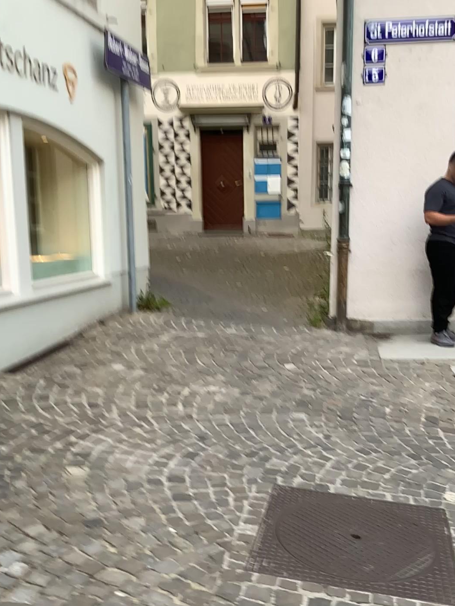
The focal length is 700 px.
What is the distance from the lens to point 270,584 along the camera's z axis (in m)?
2.53

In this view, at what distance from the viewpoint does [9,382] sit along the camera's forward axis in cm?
477

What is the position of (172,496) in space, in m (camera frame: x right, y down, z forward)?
(-0.26, 0.90, 3.18)

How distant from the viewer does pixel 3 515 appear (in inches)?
115

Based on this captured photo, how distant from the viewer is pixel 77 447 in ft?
12.1

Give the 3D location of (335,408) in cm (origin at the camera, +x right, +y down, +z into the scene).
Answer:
(71, 69, 454)

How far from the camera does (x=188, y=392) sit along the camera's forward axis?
472cm

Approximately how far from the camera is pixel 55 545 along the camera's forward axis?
107 inches

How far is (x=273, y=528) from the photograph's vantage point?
9.69 feet

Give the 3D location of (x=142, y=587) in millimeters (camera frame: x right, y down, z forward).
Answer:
(-305, 1025, 2461)

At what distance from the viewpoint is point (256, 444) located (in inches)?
152

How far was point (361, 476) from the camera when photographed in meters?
3.54
